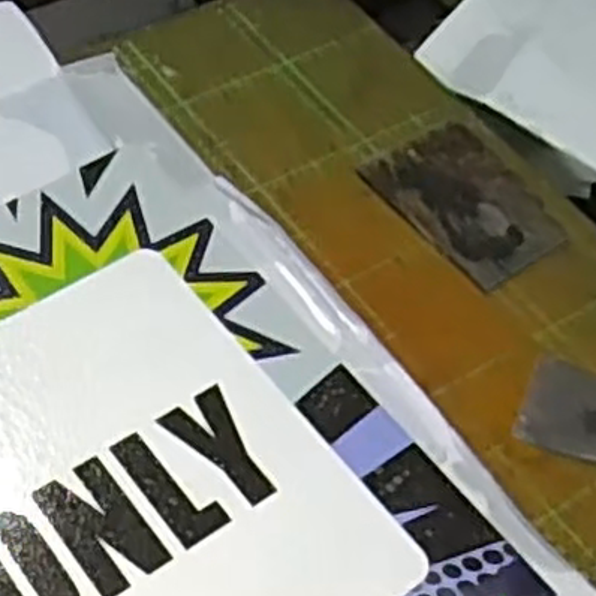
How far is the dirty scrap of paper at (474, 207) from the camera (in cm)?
73.3
